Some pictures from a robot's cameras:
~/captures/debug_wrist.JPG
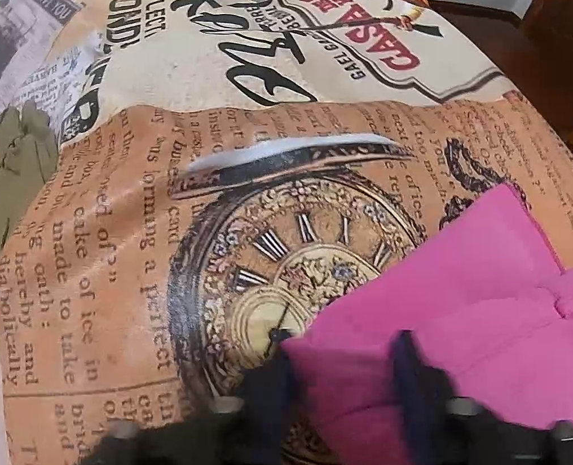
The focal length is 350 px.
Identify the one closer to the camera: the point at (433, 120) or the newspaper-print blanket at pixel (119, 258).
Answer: newspaper-print blanket at pixel (119, 258)
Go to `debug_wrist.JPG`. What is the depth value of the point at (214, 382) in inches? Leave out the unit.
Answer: 4.6
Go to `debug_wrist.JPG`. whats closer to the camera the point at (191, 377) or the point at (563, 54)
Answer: point at (191, 377)
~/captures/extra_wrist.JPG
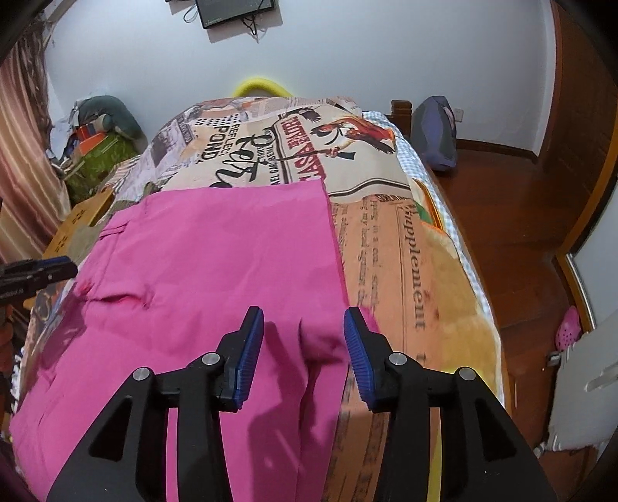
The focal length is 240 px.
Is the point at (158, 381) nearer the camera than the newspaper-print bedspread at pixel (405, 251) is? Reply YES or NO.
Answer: YES.
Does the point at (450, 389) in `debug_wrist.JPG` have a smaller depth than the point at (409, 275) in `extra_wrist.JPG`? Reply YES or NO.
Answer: YES.
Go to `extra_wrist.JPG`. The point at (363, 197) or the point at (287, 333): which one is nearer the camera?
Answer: point at (287, 333)
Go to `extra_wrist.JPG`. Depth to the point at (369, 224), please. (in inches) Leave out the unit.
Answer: 9.4
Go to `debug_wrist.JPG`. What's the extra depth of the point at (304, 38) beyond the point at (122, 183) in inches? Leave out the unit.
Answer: 4.5
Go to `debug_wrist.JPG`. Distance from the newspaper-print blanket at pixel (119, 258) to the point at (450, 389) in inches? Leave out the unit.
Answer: 5.2
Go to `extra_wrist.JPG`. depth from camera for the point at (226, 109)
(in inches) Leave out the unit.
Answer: 22.1
